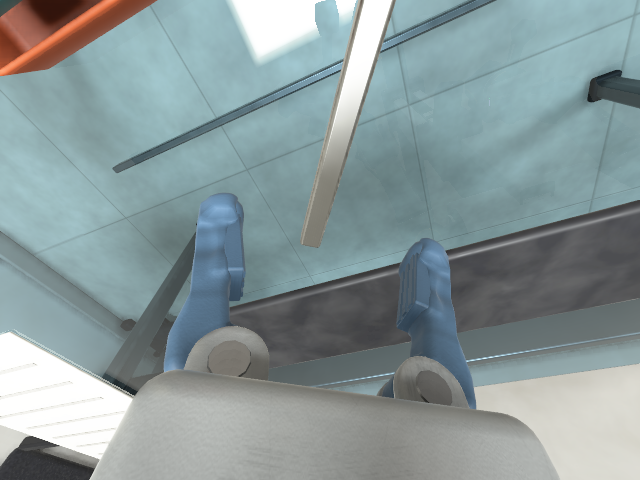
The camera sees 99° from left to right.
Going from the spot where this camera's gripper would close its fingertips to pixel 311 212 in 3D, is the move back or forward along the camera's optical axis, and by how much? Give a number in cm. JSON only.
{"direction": "forward", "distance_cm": 9.3}

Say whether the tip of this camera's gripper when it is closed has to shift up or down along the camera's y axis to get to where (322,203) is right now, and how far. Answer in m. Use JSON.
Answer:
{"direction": "up", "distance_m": 0.026}

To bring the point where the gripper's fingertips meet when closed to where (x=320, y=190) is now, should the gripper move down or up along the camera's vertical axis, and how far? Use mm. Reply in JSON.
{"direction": "up", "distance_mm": 35}

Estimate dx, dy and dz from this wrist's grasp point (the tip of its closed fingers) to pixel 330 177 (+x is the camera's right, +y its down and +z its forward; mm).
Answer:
(4, -43, 75)

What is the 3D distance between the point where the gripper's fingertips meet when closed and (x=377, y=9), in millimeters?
120

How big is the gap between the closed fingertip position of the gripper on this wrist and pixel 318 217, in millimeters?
97

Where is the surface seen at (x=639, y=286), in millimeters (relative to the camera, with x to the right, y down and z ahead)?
(311, 45, 266)

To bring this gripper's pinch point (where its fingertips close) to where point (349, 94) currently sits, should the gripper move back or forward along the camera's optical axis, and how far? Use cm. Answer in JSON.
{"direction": "forward", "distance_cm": 4.1}

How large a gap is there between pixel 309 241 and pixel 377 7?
158 mm

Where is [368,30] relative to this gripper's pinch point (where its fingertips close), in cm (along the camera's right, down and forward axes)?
(2.3, -11.0, 2.3)

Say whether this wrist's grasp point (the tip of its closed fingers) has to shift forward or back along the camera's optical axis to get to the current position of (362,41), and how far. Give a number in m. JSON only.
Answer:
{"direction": "forward", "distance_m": 0.026}

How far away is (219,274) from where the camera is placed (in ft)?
0.265

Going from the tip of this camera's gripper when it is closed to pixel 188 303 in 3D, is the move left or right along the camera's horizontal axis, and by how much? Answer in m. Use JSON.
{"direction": "left", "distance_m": 0.038}

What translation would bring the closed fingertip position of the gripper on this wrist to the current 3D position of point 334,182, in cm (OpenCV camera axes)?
(0.7, -4.0, 7.7)

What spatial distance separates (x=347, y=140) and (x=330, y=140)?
1.1 centimetres

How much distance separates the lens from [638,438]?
135.7 centimetres

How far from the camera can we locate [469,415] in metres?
0.050

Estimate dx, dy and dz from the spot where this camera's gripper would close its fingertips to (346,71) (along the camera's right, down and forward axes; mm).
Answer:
(12, -95, 34)

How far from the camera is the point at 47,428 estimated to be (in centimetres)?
57.1

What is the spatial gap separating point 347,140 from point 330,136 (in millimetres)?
12
